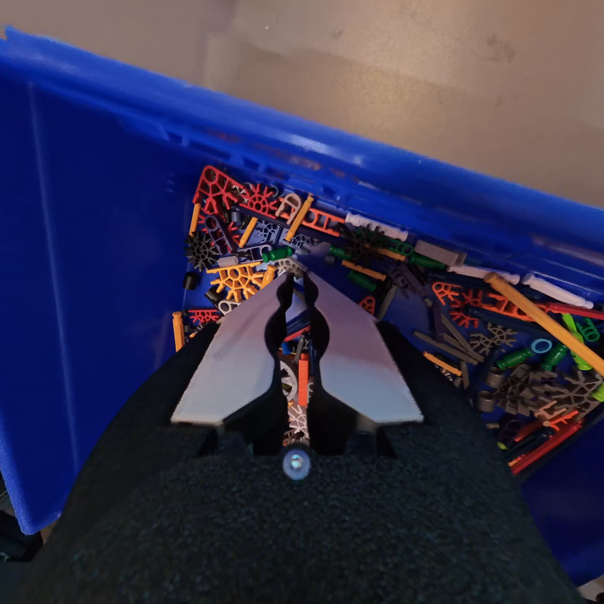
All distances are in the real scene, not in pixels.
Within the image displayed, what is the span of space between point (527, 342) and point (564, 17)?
0.142 meters

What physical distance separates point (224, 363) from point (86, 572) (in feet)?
0.154

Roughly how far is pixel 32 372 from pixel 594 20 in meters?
0.262

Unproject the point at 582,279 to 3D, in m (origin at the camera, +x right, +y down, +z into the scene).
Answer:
(0.090, -0.007, 0.081)

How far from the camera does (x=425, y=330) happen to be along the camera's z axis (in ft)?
0.501

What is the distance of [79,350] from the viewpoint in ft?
0.393

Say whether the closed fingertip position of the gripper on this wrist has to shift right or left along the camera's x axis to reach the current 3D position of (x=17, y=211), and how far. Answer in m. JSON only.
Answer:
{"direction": "left", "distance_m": 0.092}

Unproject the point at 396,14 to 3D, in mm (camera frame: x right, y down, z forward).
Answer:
(40, -122, 108)

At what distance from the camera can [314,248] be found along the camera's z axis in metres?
0.148

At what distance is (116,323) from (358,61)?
175mm

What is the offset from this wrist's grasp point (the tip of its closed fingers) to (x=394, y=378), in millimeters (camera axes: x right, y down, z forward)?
(27, 38, -78)

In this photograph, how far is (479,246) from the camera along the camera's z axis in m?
0.084

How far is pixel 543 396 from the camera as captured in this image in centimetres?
12.7

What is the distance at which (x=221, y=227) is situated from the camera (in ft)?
0.477

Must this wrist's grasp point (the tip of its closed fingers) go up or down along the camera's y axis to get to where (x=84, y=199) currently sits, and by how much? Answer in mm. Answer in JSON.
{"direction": "up", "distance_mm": 24}

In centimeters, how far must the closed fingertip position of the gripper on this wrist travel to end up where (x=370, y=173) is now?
10.9

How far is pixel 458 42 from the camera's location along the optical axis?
0.107m

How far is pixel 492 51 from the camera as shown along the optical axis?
0.348 ft

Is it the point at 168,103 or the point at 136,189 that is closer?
the point at 168,103

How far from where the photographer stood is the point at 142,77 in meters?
0.043

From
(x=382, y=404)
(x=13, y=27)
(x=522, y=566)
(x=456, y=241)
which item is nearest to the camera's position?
(x=522, y=566)

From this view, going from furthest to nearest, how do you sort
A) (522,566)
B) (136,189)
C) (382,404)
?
(136,189) → (382,404) → (522,566)

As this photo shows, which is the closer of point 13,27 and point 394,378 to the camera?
point 394,378

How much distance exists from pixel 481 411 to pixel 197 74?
24.9cm

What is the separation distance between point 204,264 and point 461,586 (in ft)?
0.542

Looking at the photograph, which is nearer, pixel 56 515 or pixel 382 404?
pixel 382 404

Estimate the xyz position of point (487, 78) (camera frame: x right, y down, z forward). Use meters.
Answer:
(0.080, -0.096, 0.109)
